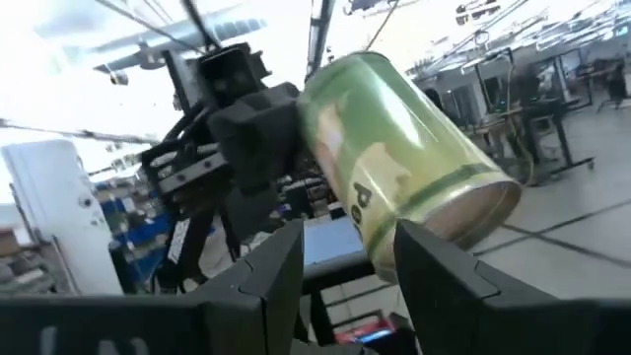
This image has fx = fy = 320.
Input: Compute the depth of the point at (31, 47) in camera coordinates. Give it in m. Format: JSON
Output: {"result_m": 2.804}
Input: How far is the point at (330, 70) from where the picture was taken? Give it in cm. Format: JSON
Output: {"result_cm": 16.6}
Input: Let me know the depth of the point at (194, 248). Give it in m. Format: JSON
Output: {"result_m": 0.457}
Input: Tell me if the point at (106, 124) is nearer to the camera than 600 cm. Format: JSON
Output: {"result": true}
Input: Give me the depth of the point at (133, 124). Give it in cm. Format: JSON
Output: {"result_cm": 334.3}
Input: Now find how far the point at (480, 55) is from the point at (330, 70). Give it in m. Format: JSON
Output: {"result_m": 4.396}
